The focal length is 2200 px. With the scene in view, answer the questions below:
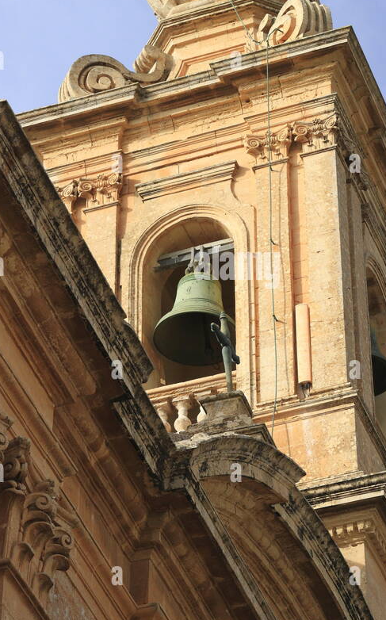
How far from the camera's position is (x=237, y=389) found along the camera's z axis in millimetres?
21779

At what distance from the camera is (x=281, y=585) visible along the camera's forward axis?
57.2 ft

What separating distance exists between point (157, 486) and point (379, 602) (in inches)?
289

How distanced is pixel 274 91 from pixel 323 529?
8539 mm

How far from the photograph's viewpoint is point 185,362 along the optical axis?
22.6m

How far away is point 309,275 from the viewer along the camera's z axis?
2343 centimetres

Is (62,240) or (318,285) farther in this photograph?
(318,285)

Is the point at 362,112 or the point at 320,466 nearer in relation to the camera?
the point at 320,466

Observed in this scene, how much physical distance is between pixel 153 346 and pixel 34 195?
435 inches

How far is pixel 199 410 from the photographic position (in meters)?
21.4

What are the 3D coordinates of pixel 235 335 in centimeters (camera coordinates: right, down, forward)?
(46, 27, 2336)

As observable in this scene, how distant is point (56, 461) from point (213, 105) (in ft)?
42.4

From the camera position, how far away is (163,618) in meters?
14.2

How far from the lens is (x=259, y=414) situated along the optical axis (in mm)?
22134

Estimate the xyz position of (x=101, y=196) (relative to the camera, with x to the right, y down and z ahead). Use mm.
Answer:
(-1062, -1314, 25398)

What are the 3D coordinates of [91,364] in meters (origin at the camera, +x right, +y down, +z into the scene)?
(-0.61, 0.32, 13.14)

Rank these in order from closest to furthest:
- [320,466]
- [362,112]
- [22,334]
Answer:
[22,334] → [320,466] → [362,112]

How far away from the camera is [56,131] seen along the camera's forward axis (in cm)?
2602

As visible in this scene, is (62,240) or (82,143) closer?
(62,240)

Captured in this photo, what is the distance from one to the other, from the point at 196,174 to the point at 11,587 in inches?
548

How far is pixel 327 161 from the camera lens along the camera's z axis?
24408mm

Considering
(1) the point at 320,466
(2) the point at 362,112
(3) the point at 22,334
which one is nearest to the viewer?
(3) the point at 22,334

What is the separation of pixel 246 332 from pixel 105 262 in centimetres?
230
